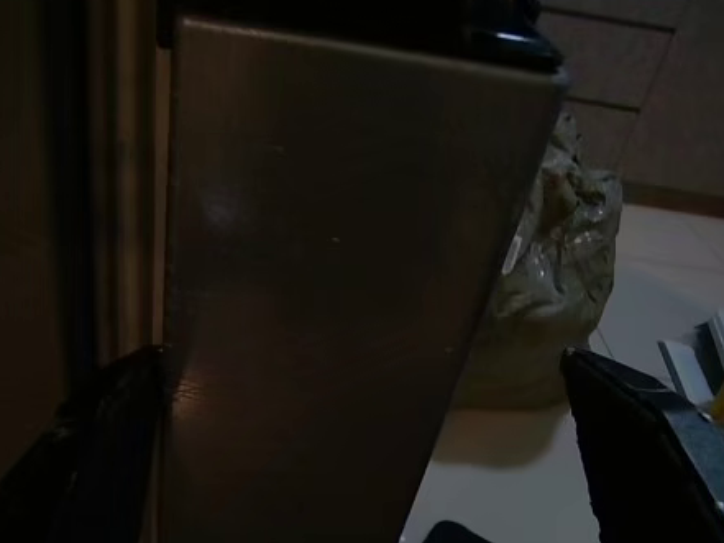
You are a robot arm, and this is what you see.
Query: How far is the point at [445, 69] from where the picture was taken? Tell me briefly.
Result: Around 0.068 m.
Query: How far away from the viewer does the point at [499, 171] sit? Tell me briefly.
Result: The camera is 0.075 m from the point at [499, 171].
Query: How far does the camera sit from the point at [404, 269]? Tell me briefly.
Result: Roughly 0.082 m.
Query: Say which is more distant from the camera: the point at [271, 73] or the point at [309, 469]. Tell me briefly.
Result: Probably the point at [309, 469].
Query: Give an estimate of the distance between the point at [499, 171] and the point at [399, 432]. Tell me briefly.
Result: Roughly 0.042 m in a straight line.
